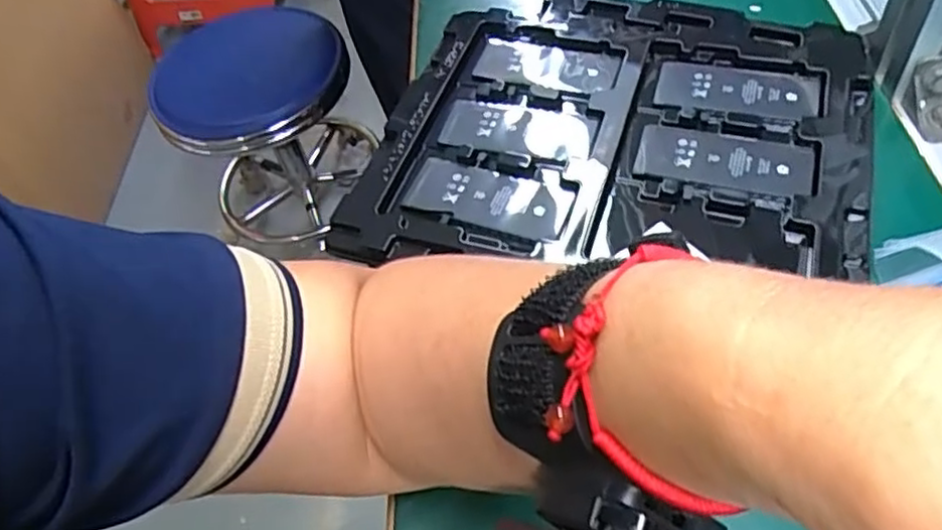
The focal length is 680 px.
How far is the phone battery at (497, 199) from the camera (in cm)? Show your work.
Edge pixels: (413, 179), (566, 219)
Physical span ≈ 8.9 cm
Span in the image = sqrt((566 - 413)^2 + (219 - 179)^2) = 158 px
Depth = focal length * physical span / span in the image = 680 * 8.9 / 158 = 38.3 cm
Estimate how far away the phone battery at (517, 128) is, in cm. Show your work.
Edge pixels: (445, 119), (592, 141)
Physical span ≈ 9.0 cm
Span in the image = sqrt((592 - 445)^2 + (141 - 119)^2) = 149 px
Depth = focal length * physical span / span in the image = 680 * 9.0 / 149 = 41.1 cm
